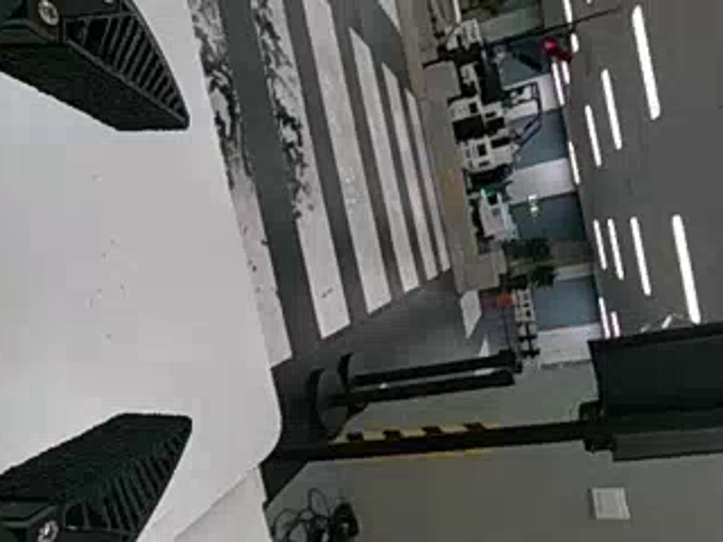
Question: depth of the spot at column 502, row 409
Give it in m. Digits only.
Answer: 2.342

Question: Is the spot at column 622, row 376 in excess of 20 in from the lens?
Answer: yes

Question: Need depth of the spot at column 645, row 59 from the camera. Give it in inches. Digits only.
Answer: 212.2

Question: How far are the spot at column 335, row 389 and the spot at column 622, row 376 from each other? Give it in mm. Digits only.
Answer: 1424

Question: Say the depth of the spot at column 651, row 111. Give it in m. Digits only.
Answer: 5.641

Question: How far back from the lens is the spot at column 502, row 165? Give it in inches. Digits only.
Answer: 387.9

